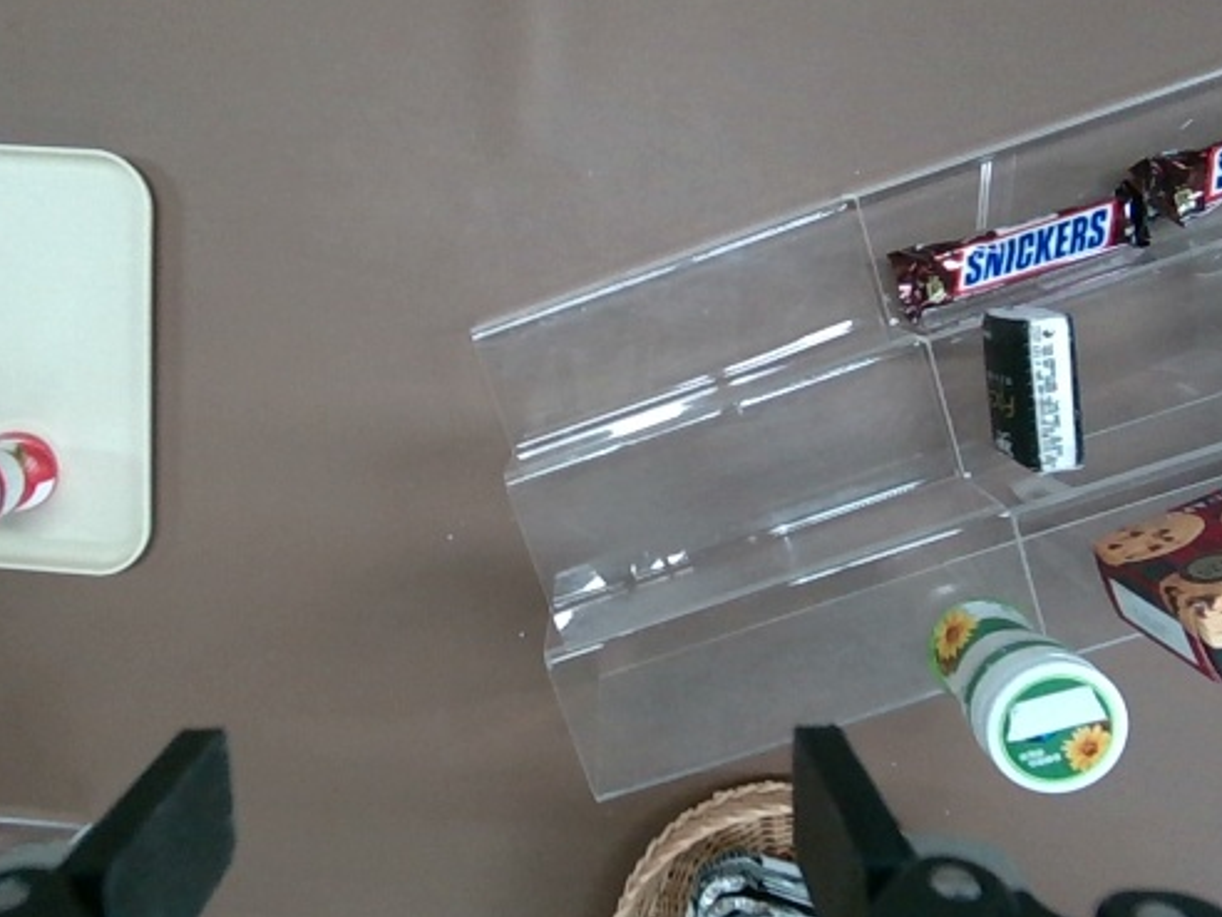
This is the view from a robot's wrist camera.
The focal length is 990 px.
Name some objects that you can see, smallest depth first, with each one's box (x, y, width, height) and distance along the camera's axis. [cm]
white round container: [931, 601, 199, 192]; 34.0 cm
small black box: [984, 306, 99, 166]; 44.6 cm
candy bar: [889, 199, 258, 122]; 50.7 cm

